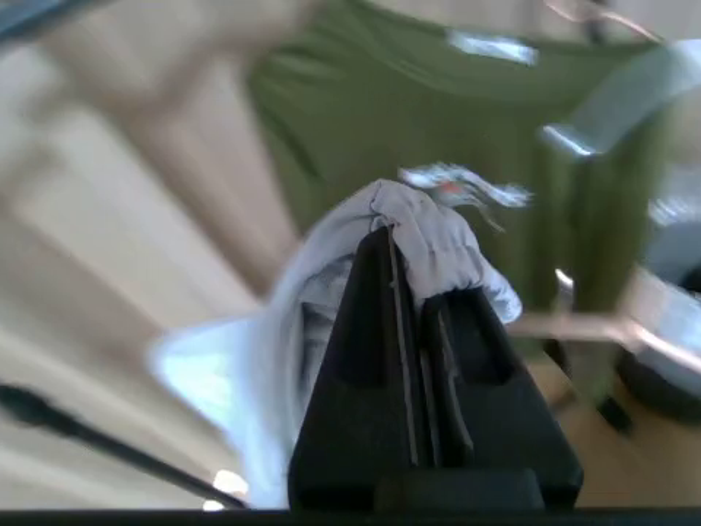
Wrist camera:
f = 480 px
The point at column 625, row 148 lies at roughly 41.2 cm from the camera.
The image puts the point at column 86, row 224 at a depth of 63.4 cm.
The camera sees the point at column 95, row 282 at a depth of 71.1 cm.
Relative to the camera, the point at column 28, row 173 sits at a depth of 55.9 cm.
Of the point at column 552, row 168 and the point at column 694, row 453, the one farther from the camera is the point at column 694, row 453.
